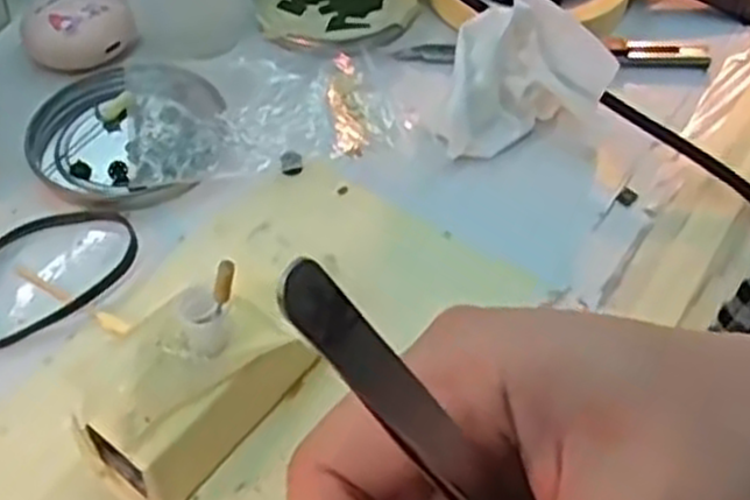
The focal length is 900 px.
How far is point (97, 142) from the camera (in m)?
0.36
